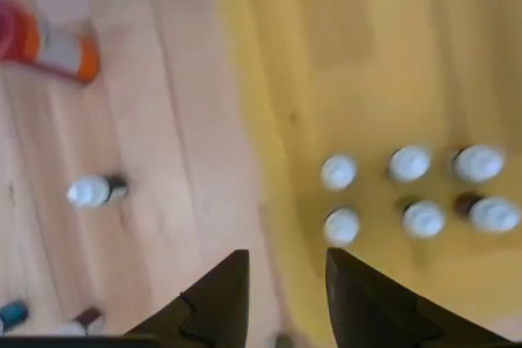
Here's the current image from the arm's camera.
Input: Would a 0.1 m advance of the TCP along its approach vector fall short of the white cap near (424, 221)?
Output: no
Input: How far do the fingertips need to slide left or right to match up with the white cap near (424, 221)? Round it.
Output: 0.08 m right
